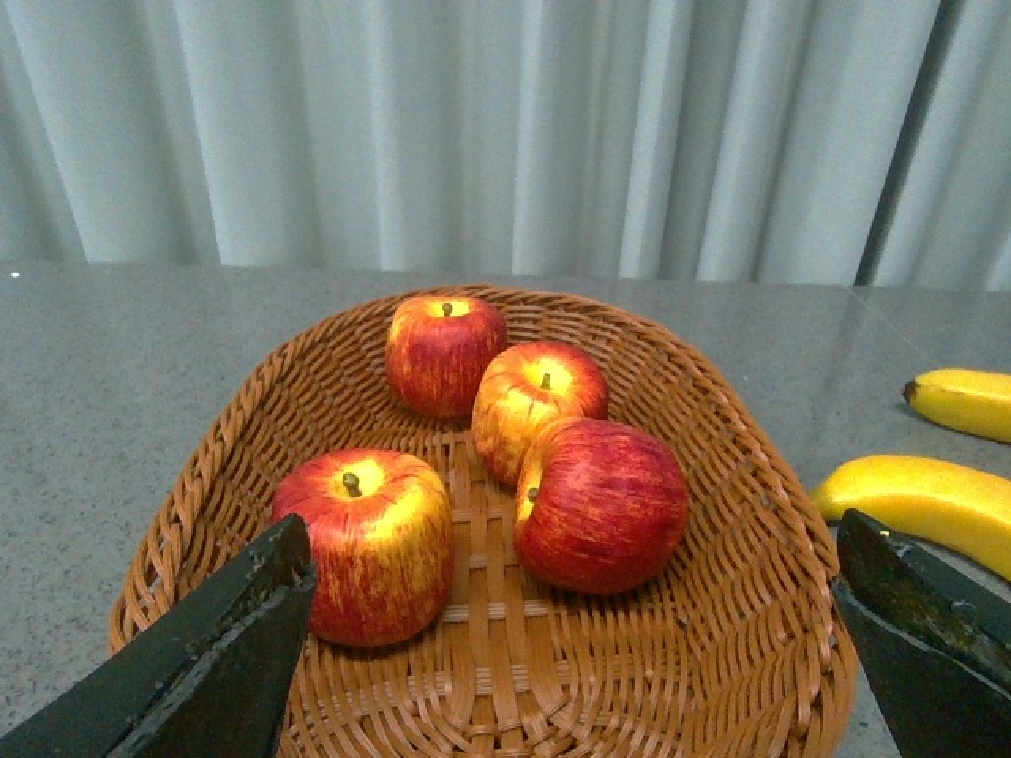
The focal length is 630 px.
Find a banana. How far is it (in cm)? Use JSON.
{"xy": [959, 398], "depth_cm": 39.5}
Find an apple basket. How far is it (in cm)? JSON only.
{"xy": [721, 659], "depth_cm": 22.4}
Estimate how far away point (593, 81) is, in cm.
58.1
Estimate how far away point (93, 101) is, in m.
0.569
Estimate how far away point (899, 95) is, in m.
0.553
